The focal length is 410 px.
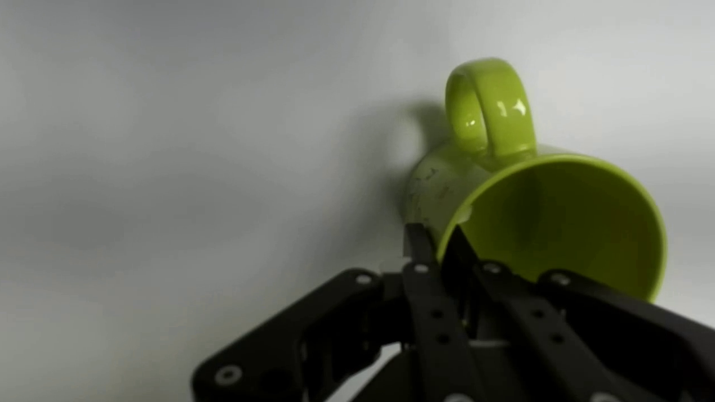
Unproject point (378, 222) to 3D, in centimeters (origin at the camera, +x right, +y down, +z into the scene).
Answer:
(1.2, 1.3, 24.2)

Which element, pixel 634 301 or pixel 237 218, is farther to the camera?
pixel 237 218

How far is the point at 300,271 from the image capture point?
25.0 centimetres

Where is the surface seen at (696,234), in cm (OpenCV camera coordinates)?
(20.9, 2.1, 25.3)

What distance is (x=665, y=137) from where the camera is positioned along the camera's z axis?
0.766 feet

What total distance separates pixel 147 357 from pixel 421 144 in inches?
8.54

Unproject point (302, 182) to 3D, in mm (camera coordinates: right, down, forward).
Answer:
(-31, -11, 234)

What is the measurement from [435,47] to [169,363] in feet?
0.822

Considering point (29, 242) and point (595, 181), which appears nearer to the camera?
point (595, 181)

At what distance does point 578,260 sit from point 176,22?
0.227 m

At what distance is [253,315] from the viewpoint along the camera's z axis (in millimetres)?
258

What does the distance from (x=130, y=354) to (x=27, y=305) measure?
6.6cm

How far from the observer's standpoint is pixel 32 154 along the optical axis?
224mm

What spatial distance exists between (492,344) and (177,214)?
195mm

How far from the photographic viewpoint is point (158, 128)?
222 mm

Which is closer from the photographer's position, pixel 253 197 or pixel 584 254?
pixel 584 254

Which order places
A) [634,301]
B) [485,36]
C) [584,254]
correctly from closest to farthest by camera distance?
[634,301] < [584,254] < [485,36]

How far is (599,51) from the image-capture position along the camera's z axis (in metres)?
0.219

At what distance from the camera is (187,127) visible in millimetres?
223

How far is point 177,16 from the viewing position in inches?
8.14

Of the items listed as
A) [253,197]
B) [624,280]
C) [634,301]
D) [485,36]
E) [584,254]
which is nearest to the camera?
[634,301]

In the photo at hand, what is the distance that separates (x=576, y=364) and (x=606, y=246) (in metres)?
0.118

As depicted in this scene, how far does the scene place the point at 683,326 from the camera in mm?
99
